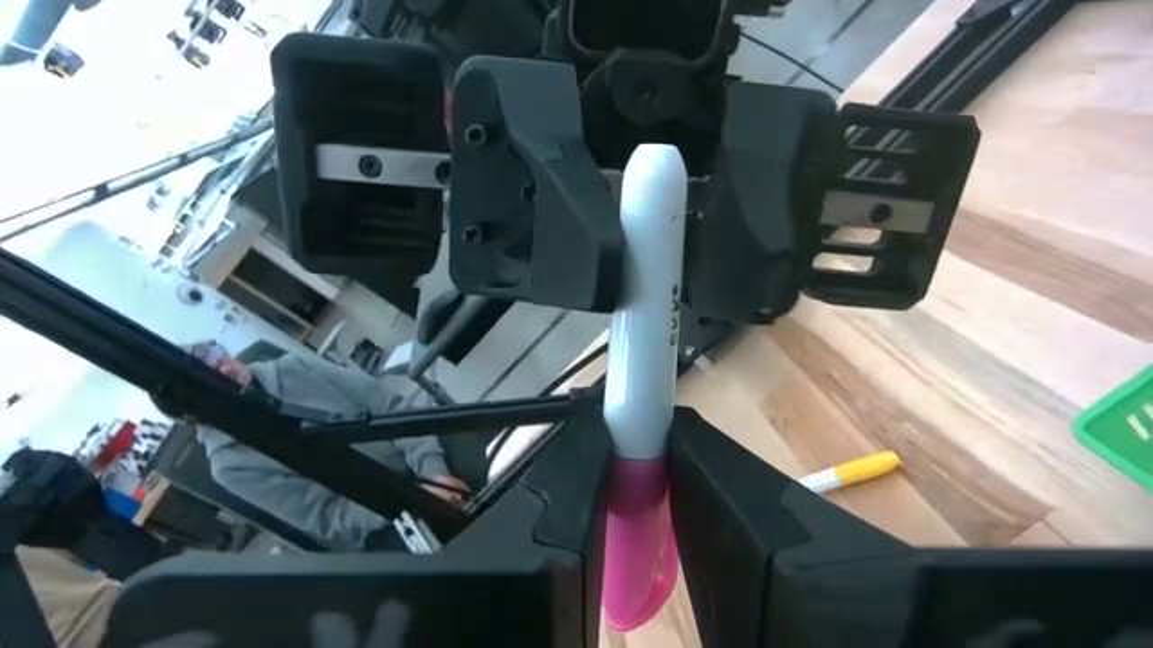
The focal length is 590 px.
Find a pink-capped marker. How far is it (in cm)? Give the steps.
Position in the image: (642, 558)
Endpoints: (606, 387), (674, 388)
Size in pixels = √((674 - 606)² + (388 - 387)²) = 68 px
True size ≈ 1.1 cm
Depth = focal length × true size / size in pixels = 590 × 1.1 / 68 = 9.5 cm
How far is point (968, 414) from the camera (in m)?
0.336
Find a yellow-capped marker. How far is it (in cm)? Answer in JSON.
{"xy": [871, 467], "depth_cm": 35.1}
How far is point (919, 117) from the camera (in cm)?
16.1
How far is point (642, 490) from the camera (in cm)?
9.5
